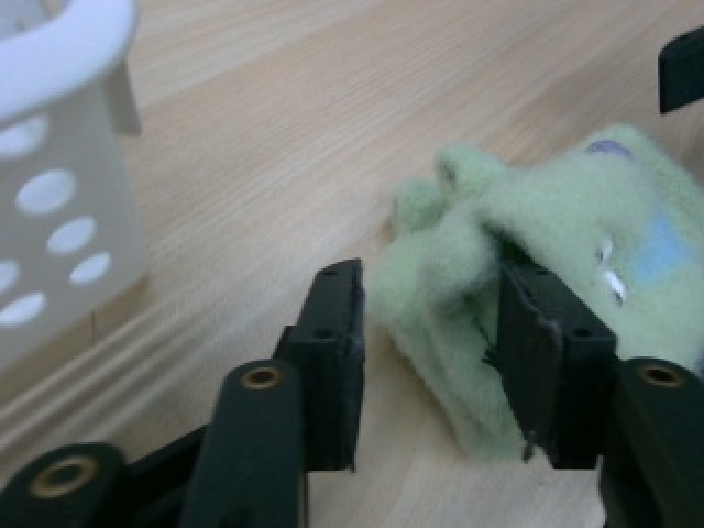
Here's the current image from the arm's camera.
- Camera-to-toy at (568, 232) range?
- ~9.1 cm
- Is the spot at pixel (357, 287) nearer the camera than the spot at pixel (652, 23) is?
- Yes
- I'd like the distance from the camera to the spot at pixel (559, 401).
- ~7.0 cm
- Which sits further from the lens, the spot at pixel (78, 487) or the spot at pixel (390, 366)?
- The spot at pixel (390, 366)
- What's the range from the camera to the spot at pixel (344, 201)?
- ~16.2 cm
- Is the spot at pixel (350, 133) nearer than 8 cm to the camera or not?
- No
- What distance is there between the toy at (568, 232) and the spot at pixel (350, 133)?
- ~10.5 cm
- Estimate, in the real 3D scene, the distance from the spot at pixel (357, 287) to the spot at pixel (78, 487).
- ~5.4 cm
